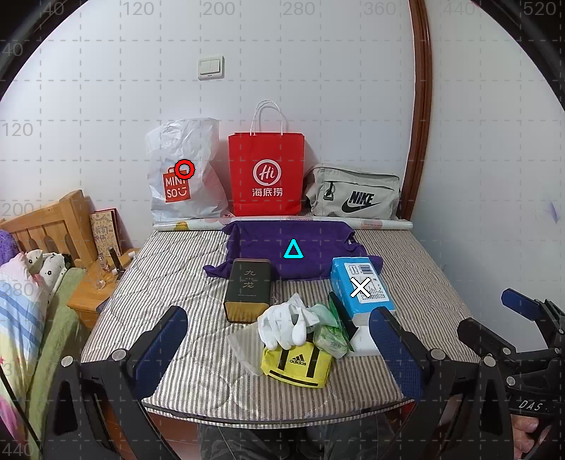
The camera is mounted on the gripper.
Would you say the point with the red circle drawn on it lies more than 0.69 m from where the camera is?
no
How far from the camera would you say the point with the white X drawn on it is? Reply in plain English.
0.388 m from the camera.
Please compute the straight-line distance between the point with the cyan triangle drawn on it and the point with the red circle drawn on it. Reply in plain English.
0.381 m
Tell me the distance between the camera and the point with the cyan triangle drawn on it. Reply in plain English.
That's 0.582 m.
